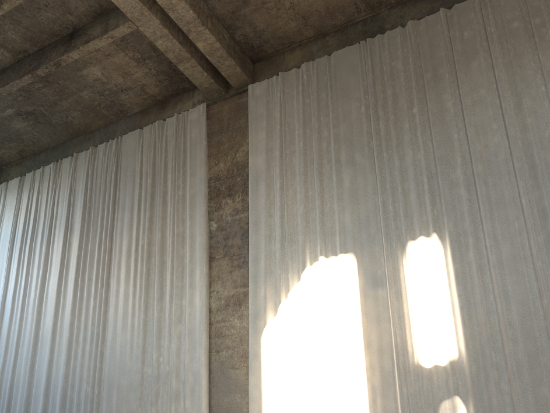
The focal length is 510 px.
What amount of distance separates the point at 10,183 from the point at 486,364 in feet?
42.7

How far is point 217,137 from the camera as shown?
11.5 m

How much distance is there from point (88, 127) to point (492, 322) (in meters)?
10.9

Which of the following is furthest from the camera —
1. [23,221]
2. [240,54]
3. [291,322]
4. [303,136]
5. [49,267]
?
[23,221]

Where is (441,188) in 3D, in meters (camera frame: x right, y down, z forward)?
(2.67, -0.28, 8.37)

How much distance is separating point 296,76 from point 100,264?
5902 mm

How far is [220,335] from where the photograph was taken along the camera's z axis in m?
9.43

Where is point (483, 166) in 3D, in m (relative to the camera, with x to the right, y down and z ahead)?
(3.26, -0.62, 8.21)

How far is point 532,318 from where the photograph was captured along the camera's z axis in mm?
6950

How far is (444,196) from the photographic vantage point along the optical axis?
8273 mm

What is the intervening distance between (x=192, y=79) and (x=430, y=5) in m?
4.90

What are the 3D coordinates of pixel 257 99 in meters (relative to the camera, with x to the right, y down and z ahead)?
(-0.37, -2.19, 11.12)

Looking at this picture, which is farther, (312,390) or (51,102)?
(51,102)

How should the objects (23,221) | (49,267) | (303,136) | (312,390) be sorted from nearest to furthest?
(312,390) < (303,136) < (49,267) < (23,221)

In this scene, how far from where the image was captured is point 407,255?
8164 millimetres

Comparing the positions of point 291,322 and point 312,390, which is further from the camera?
point 291,322

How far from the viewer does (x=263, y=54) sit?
1158 cm

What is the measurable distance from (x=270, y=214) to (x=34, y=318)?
6.38 m

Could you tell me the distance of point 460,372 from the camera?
23.4ft

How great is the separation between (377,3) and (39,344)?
1019cm

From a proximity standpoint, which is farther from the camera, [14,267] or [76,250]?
[14,267]

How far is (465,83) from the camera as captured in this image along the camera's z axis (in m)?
8.94

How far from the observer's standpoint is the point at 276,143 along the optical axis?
34.0ft
